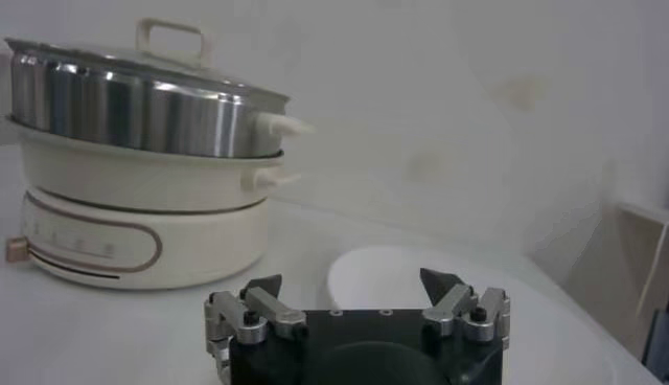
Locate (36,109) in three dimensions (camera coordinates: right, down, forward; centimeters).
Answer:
(-26.4, -7.8, 29.9)

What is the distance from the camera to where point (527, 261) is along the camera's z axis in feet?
2.302

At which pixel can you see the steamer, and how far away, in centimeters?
(146, 187), 32.3 centimeters

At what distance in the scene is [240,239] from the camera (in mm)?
406

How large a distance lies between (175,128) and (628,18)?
0.817 meters

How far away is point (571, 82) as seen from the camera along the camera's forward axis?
2.202 ft

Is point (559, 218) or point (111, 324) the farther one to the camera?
point (559, 218)

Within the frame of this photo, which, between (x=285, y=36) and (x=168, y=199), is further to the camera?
(x=285, y=36)

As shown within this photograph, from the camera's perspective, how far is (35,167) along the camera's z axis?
32.5 centimetres

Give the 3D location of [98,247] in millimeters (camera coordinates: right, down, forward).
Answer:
(-229, 47, 328)

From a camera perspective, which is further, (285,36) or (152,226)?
(285,36)

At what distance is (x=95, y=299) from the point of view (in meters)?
0.338

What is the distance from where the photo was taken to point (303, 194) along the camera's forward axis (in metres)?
0.777

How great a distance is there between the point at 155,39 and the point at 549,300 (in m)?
0.913

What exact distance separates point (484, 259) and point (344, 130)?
38.5 centimetres

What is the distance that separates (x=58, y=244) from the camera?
0.330 m

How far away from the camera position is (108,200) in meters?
0.321

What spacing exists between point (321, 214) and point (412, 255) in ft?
0.829
